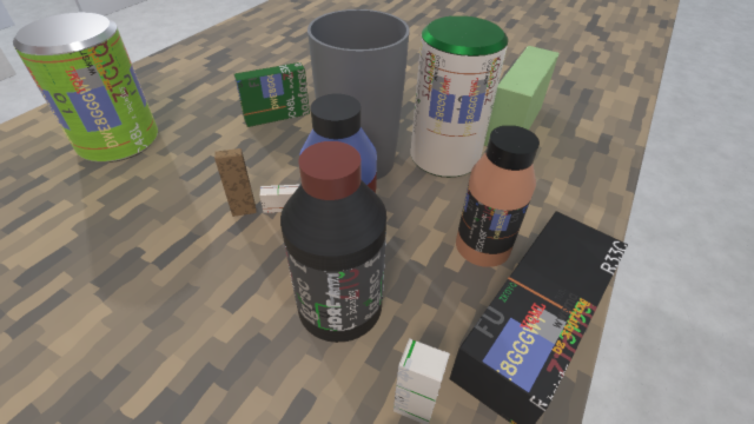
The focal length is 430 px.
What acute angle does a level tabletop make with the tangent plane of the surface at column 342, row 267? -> 89°.
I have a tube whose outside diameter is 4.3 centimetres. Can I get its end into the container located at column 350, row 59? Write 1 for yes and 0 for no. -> 1
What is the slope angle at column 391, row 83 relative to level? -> 88°.
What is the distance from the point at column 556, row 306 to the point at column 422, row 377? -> 9.8 centimetres.
